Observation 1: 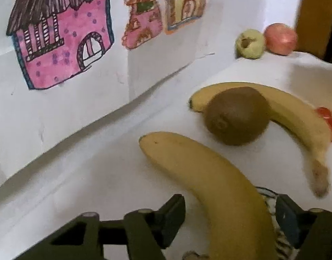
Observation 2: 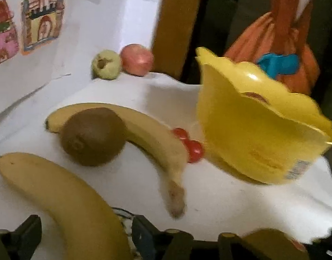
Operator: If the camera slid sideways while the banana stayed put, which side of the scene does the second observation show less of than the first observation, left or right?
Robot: left
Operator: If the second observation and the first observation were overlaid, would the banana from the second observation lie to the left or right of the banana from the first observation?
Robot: left
